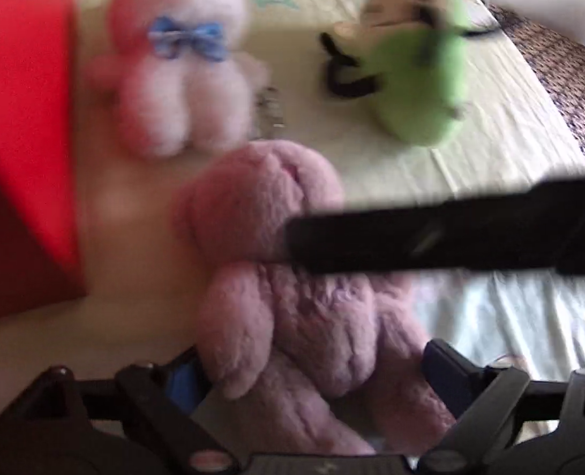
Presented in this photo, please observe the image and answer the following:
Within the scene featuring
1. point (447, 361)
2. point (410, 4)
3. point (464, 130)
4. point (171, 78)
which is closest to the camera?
point (447, 361)

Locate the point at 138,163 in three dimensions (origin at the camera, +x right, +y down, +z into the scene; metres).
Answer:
(-0.080, -0.038, 0.194)

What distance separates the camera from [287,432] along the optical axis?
0.12m

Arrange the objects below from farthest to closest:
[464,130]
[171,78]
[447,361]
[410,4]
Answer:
[464,130], [410,4], [171,78], [447,361]

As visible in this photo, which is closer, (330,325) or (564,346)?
(330,325)

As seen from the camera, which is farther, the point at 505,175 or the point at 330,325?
the point at 505,175

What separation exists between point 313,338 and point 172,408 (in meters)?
0.06

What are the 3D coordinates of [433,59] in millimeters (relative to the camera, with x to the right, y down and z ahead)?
(74, -98, 192)

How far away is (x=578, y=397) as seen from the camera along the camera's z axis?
6.8 cm

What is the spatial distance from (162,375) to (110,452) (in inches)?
1.68

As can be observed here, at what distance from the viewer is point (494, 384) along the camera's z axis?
8.3cm

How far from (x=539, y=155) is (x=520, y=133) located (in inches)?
0.96

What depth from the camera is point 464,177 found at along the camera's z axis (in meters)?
0.24

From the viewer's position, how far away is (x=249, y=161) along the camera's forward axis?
13.7 cm

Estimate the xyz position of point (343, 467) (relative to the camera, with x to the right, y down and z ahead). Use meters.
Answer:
(0.008, 0.039, 0.059)

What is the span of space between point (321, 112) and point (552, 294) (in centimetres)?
19.2

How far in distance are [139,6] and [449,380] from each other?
0.688 ft

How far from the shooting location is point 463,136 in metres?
0.26

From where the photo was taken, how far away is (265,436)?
0.12 metres

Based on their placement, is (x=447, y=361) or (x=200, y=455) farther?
(x=447, y=361)

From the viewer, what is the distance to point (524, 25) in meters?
0.68

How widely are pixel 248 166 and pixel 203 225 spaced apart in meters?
0.03

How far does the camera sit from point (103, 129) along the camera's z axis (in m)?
0.20
